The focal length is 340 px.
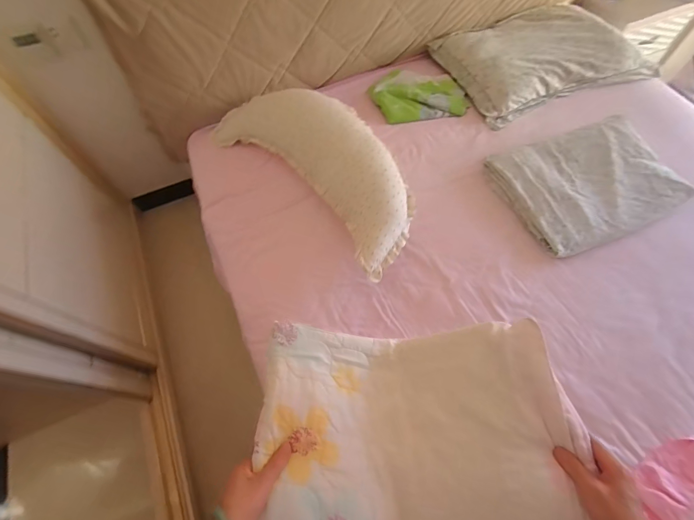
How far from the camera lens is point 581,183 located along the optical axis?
3.340ft

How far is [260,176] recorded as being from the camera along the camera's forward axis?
1.100 metres

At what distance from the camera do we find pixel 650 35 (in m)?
1.536

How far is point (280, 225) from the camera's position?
40.42 inches

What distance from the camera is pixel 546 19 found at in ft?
4.377

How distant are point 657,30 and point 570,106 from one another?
80.0 cm

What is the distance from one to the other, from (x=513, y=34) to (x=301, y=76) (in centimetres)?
83.9

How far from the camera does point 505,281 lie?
0.924 m

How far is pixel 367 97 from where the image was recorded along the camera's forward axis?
4.248 ft

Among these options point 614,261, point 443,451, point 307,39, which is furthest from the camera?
point 307,39

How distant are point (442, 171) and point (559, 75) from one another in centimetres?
62.1

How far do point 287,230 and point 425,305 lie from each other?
451 mm

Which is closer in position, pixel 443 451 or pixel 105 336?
pixel 443 451

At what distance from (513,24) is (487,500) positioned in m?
1.641

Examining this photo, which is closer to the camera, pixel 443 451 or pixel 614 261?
pixel 443 451

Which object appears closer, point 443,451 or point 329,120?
point 443,451

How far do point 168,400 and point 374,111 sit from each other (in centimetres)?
126.4

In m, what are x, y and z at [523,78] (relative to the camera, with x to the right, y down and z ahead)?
(0.623, -0.641, 1.200)

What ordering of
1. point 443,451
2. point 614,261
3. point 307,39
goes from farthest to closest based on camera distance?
point 307,39 → point 614,261 → point 443,451

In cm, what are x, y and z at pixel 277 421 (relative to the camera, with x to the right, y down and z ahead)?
(-10.0, 23.5, 49.3)

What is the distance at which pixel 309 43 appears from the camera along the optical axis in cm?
115.3

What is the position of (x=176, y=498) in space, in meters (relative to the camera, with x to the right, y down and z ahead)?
(-0.541, 0.757, 1.075)

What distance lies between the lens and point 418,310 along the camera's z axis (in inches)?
35.68
